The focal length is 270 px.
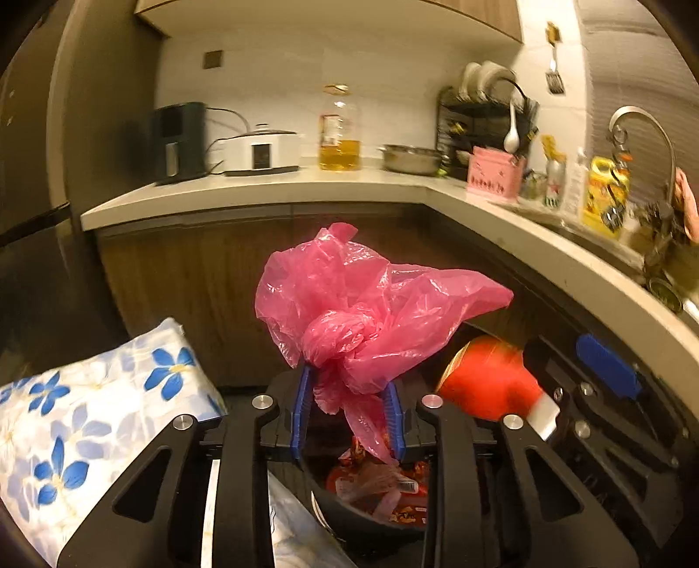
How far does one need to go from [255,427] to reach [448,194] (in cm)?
60.4

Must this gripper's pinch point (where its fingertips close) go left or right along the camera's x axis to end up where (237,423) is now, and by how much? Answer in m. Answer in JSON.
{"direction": "left", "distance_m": 0.031}

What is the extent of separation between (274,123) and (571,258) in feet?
3.709

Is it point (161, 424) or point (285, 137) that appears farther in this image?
point (285, 137)

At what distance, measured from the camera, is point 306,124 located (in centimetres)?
99.8

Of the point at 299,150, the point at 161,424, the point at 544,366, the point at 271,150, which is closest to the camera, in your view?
the point at 544,366

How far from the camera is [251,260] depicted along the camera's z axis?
67.7cm

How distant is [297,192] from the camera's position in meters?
0.606

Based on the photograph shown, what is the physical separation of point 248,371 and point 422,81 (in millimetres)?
1453

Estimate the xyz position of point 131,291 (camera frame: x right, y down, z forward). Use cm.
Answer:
(-65.5, 1.5, 62.7)

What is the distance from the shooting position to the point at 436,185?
730 mm

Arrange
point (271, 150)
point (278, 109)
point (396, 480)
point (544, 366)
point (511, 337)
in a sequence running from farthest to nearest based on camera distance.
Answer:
1. point (278, 109)
2. point (271, 150)
3. point (511, 337)
4. point (396, 480)
5. point (544, 366)

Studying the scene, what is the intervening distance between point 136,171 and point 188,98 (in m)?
0.396

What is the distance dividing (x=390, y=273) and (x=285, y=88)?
118.4 cm

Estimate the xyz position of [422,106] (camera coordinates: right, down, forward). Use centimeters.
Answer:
(35.7, -85.7, 104.7)

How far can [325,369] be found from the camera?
0.321 ft

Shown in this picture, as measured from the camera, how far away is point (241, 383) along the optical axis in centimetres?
88.6

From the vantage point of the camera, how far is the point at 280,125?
0.975 m

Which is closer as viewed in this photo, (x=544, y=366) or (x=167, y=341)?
(x=544, y=366)

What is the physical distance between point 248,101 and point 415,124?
765 millimetres

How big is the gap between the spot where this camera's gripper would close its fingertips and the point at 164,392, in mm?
271

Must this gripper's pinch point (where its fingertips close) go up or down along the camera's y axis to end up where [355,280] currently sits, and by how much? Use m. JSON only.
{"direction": "up", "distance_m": 0.037}

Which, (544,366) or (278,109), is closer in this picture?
(544,366)

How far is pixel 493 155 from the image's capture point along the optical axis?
58.7 centimetres

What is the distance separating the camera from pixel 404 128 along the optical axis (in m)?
1.091

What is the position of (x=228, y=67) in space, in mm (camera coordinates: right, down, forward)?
(-512, -938, 788)

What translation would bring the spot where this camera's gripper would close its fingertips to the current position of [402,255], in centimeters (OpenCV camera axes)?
(15.8, -12.4, 63.6)
